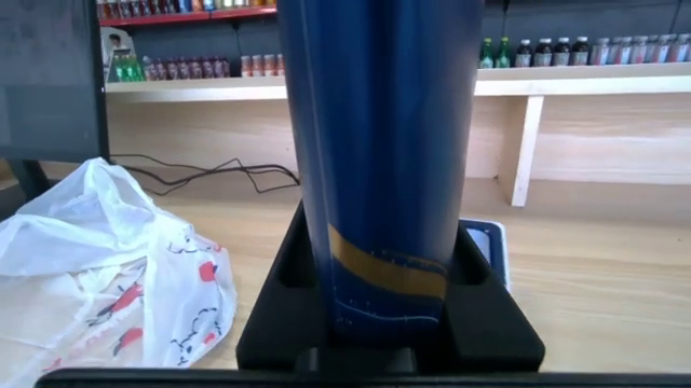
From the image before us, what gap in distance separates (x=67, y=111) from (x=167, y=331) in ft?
1.142

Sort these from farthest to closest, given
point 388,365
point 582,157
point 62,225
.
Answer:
1. point 582,157
2. point 62,225
3. point 388,365

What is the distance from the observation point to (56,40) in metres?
0.429

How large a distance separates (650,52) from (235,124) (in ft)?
5.585

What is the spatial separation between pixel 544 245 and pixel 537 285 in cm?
7.1

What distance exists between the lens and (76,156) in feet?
1.506

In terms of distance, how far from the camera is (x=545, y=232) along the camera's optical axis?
413mm

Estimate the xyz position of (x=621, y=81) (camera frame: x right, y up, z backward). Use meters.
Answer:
(0.319, 0.132, -0.403)

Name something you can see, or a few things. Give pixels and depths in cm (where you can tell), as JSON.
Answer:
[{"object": "blue tube", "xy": [384, 151]}, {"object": "scanner", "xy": [487, 239], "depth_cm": 29.7}, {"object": "bag", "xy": [103, 268], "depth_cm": 40.7}]

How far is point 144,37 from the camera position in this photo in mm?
2047

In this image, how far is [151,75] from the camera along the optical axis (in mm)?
2133

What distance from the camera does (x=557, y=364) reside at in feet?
0.863

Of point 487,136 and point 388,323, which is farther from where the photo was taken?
point 487,136

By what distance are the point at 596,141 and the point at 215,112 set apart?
61.0 cm

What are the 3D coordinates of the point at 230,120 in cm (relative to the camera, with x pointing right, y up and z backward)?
(-20.4, 13.5, -62.8)

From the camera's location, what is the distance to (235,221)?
19.42 inches

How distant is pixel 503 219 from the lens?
1.453ft
